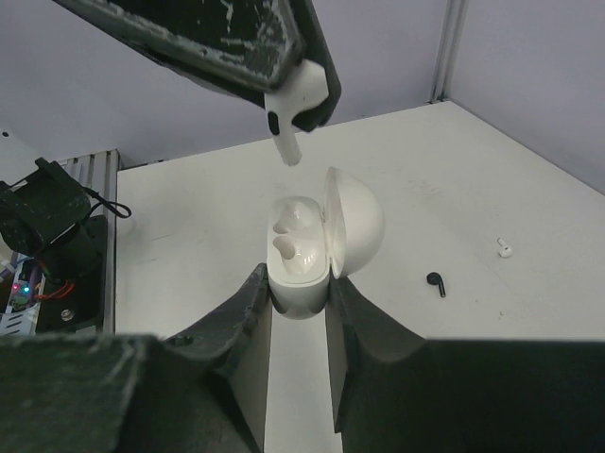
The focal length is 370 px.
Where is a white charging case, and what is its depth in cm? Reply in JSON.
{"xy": [312, 240], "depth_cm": 12.4}
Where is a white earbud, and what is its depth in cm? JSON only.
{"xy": [303, 92], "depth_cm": 9.2}
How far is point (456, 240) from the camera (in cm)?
49.4
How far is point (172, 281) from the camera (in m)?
0.459
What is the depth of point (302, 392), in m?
0.352
